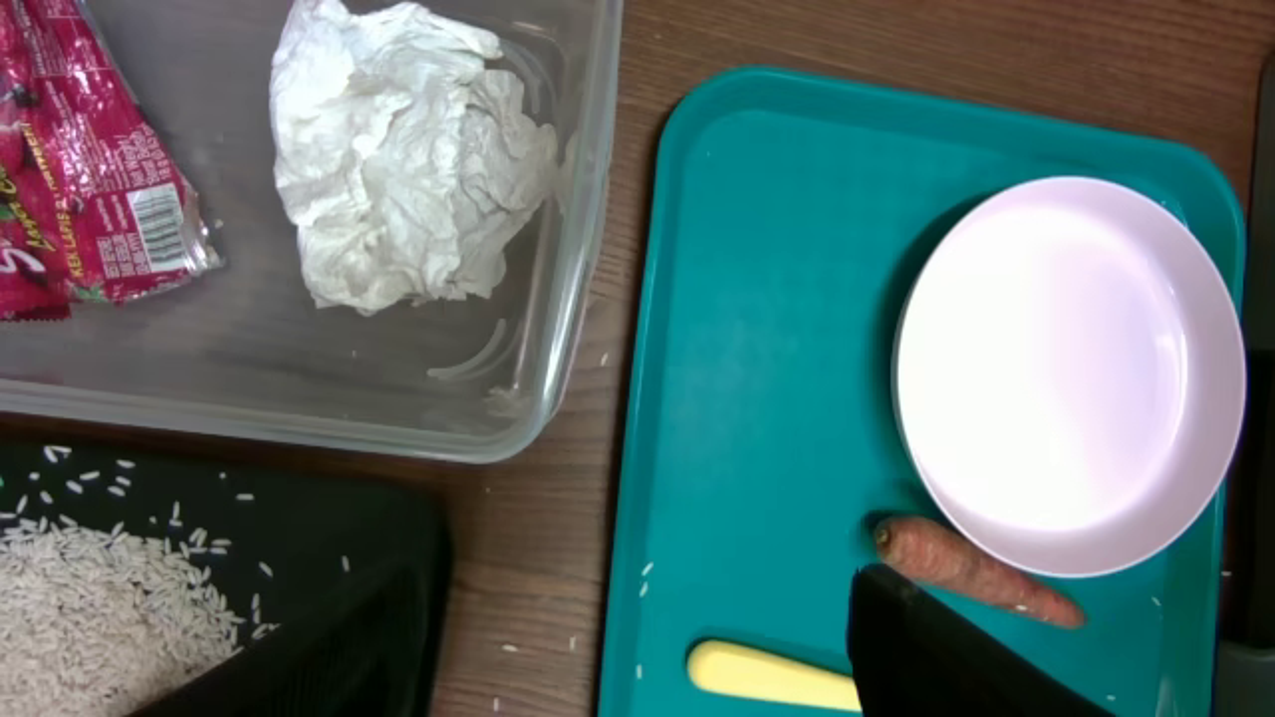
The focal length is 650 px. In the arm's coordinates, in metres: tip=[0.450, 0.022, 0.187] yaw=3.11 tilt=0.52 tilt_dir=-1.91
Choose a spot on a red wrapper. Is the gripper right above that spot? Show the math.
Red wrapper: at (104, 241)
Where the gripper would land: (562, 454)
Gap right in the image: about -0.176 m
Gap up in the image: about 0.083 m
Image right, in the arm's axes = (cos(yaw), sin(yaw)) = (cos(3.11), sin(3.11)) = (-1.000, 0.032)
Image up, in the arm's axes = (-sin(yaw), cos(yaw)) = (-0.032, -1.000)
Move = gap right * image right + gap up * image up = -0.176 * (-1.000, 0.032) + 0.083 * (-0.032, -1.000) = (0.173, -0.089) m
Target = tip + move = (0.450, 0.022) + (0.173, -0.089) = (0.623, -0.067) m
Distance to move = sqrt(0.173^2 + (-0.089)^2) = 0.195 m
Lined up (within 0.02 m)? 0.195 >= 0.02, so no
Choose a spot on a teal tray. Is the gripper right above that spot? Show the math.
Teal tray: at (821, 176)
Where the gripper would land: (562, 454)
Gap right in the image: about 0.118 m
Gap up in the image: about 0.129 m
Image right, in the arm's axes = (cos(yaw), sin(yaw)) = (cos(3.11), sin(3.11)) = (-1.000, 0.032)
Image up, in the arm's axes = (-sin(yaw), cos(yaw)) = (-0.032, -1.000)
Move = gap right * image right + gap up * image up = 0.118 * (-1.000, 0.032) + 0.129 * (-0.032, -1.000) = (-0.122, -0.125) m
Target = tip + move = (0.450, 0.022) + (-0.122, -0.125) = (0.328, -0.103) m
Distance to move = sqrt((-0.122)^2 + (-0.125)^2) = 0.175 m
Lined up (within 0.02 m)? 0.175 >= 0.02, so no
